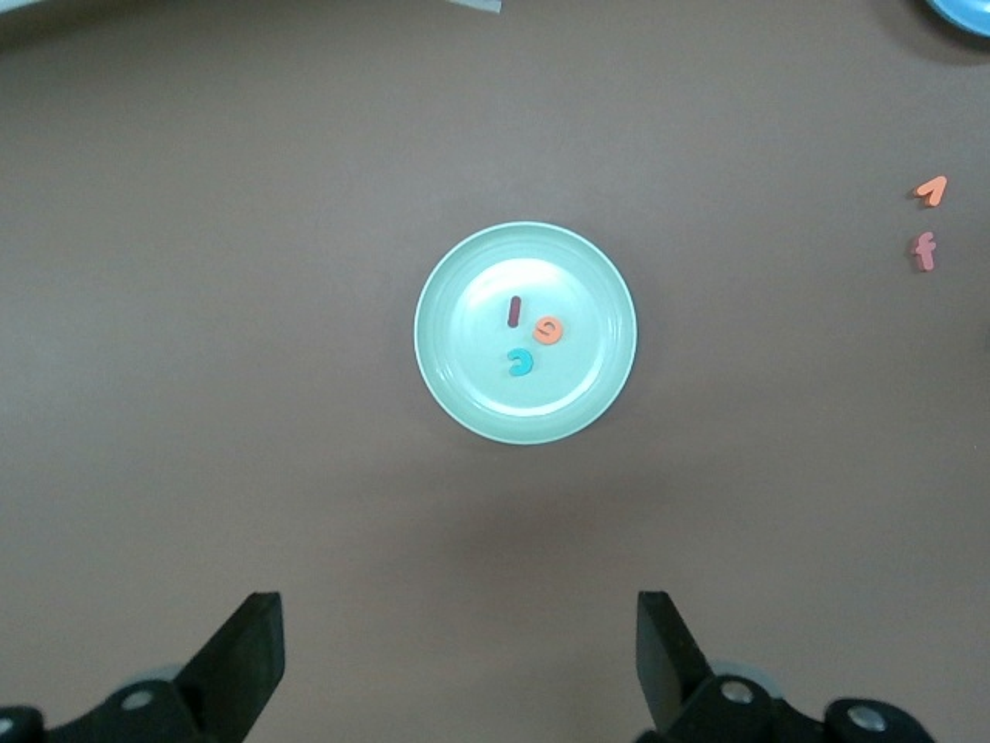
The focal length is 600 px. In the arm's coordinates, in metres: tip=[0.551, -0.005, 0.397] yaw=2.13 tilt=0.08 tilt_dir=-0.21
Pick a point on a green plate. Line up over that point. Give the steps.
Green plate: pixel (523, 333)
Spot straight below the gripper: (512, 384)
Offset right in the picture ≈ 0.010 m
Offset up in the picture ≈ 0.047 m
Picture right, in the arm's axes = (cos(yaw), sin(yaw)) = (cos(2.13), sin(2.13)) = (-0.531, 0.848)
Picture up, in the arm's axes = (-sin(yaw), cos(yaw)) = (-0.848, -0.531)
Move = offset right × picture right + offset up × picture up = 0.010 × (-0.531, 0.848) + 0.047 × (-0.848, -0.531) = (-0.045, -0.016) m
New position = tip + move = (0.551, -0.005) + (-0.045, -0.016) = (0.506, -0.021) m
Distance to move = √((-0.045)² + (-0.016)²) = 0.048 m
Already lined up (within 0.02 m)? 0.048 ≥ 0.02, so no
